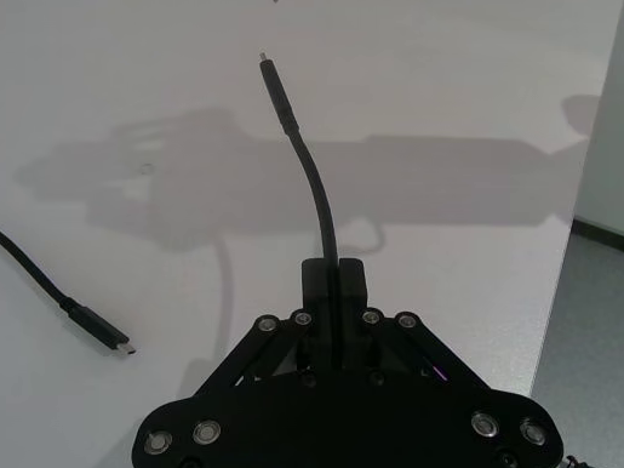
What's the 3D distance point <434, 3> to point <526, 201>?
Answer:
193 mm.
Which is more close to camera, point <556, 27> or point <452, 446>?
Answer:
Point <452, 446>.
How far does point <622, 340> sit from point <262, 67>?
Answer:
1093 mm.
